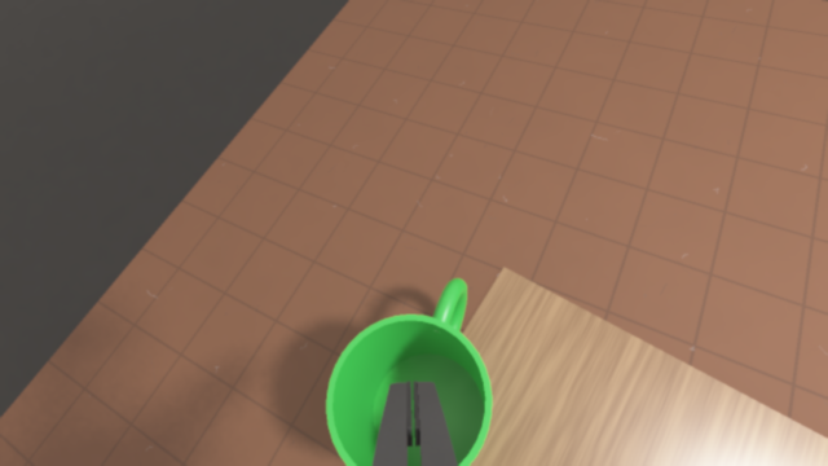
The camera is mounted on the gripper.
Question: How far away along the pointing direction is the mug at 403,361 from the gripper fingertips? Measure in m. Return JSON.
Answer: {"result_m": 0.153}

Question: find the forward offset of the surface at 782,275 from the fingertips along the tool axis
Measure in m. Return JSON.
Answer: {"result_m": 0.156}

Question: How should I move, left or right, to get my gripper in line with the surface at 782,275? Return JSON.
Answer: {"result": "right"}

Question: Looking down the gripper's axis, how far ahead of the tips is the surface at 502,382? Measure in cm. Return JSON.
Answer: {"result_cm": 13.8}

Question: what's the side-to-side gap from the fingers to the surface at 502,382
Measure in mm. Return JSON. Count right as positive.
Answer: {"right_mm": 63}

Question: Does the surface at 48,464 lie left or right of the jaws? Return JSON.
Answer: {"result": "left"}

